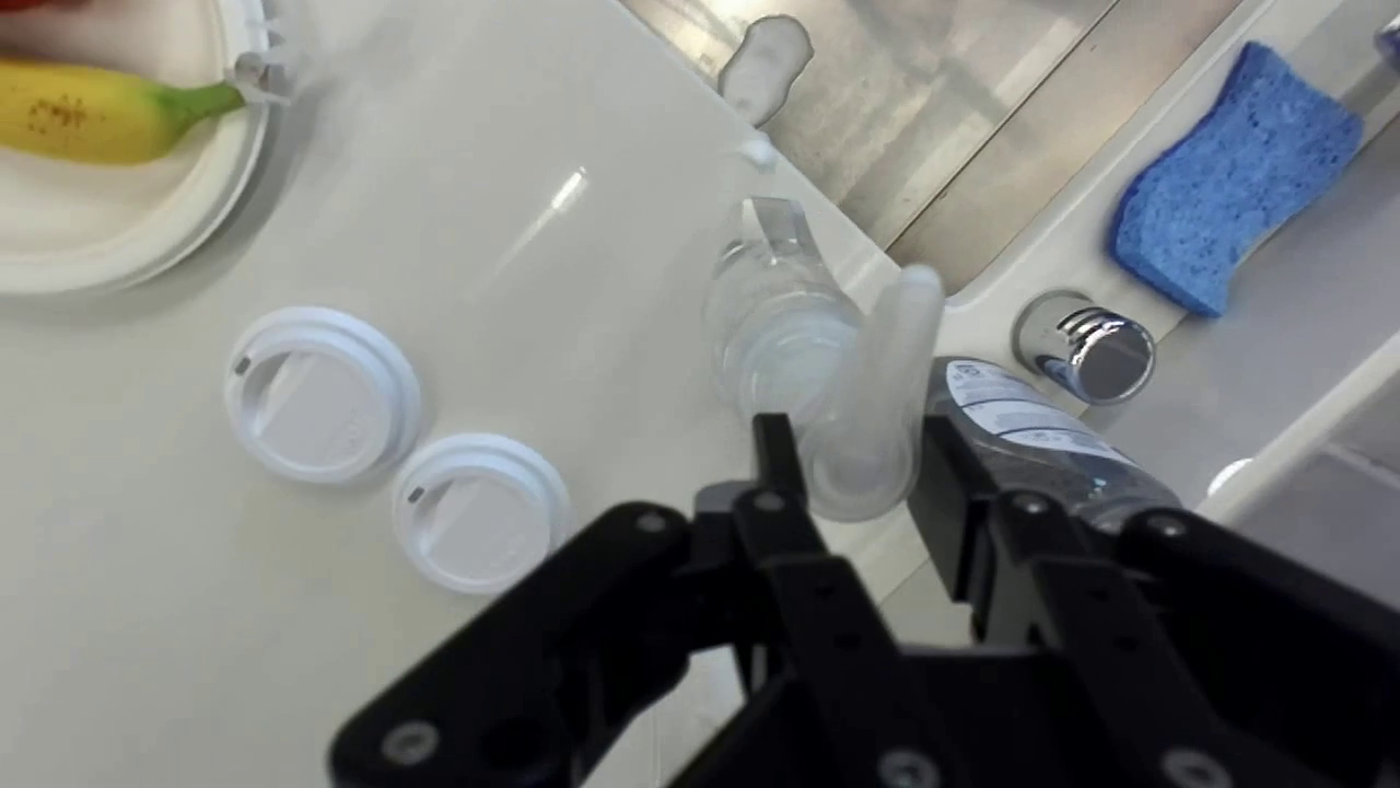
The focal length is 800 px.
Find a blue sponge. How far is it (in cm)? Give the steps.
Location: (1266, 151)
Edges: (1179, 141), (1279, 224)
Apparent size = √((1279 - 1179)² + (224 - 141)²) = 130 px
Physical size ≈ 6.3 cm
Depth = focal length · physical size / apparent size = 800 · 6.3 / 130 = 38.8 cm
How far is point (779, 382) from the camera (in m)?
0.206
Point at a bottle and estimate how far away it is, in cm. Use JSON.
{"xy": [1042, 452], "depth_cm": 29.0}
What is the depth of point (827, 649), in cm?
9.0
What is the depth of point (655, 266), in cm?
38.5
